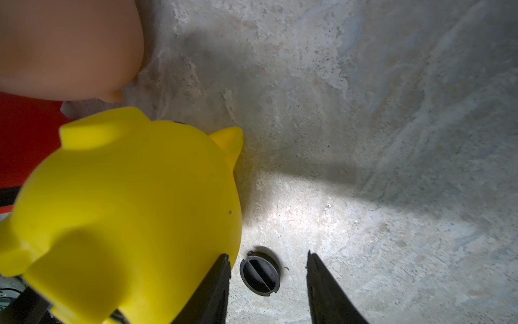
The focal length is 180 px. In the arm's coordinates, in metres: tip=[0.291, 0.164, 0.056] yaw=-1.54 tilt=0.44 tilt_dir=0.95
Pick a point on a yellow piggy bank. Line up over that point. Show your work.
Yellow piggy bank: at (121, 225)
Going straight down, the gripper lands at: (287, 216)
Gap right in the picture ≈ -0.049 m
Gap up in the picture ≈ 0.030 m (measured parallel to the ground, though from here the point appears below the landing spot)
Picture right, in the arm's axes = (cos(yaw), sin(yaw)) = (cos(-1.54), sin(-1.54)) = (0.031, -1.000)
Picture up, in the arm's axes = (-sin(yaw), cos(yaw)) = (1.000, 0.031)
Move = gap right × picture right + gap up × picture up = -0.049 × (0.031, -1.000) + 0.030 × (1.000, 0.031) = (0.028, 0.050) m
New position = tip + move = (0.291, 0.164) + (0.028, 0.050) = (0.319, 0.214) m
Distance to move = √(0.028² + 0.050²) = 0.057 m
Lined up before moving (within 0.02 m)? 0.057 ≥ 0.02, so no
